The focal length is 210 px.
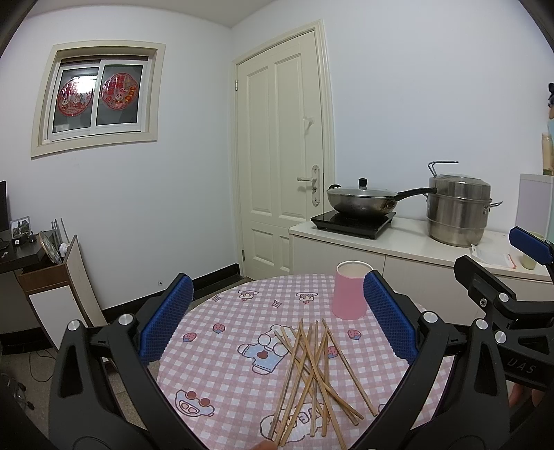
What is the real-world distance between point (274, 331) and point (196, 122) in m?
1.619

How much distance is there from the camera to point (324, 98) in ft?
3.670

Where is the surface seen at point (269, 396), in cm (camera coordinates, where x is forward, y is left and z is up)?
(22.6, 1.3, -26.5)

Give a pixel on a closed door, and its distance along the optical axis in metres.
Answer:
(282, 166), 1.437 metres

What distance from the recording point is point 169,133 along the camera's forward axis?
1373 mm

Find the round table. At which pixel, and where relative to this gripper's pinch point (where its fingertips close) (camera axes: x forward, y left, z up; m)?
[221, 346], offset (0.200, 0.104, -0.210)

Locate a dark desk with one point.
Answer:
(20, 249)

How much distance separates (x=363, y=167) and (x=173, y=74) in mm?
1539

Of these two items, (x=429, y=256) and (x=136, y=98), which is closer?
(x=429, y=256)

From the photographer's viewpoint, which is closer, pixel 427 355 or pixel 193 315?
pixel 427 355

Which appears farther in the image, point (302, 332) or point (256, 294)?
point (256, 294)

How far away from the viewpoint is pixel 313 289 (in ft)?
1.719

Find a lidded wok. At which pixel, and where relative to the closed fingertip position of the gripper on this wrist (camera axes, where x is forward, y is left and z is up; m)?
(360,203), offset (0.625, -0.303, 0.072)

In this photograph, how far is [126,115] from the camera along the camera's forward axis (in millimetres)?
1160

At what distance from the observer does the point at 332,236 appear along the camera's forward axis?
0.749 m

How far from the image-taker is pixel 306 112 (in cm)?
122.5

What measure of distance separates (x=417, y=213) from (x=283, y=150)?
92.1 centimetres

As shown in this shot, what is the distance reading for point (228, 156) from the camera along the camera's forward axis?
177.7 cm

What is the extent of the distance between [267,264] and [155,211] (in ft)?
3.178

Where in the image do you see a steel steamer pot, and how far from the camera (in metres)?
[458,209], 0.522 metres

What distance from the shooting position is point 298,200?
139.3 centimetres

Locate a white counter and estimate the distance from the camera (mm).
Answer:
(409, 238), 665 mm

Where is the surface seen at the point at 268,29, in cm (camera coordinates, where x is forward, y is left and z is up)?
(126.5, 8.0, 149.3)
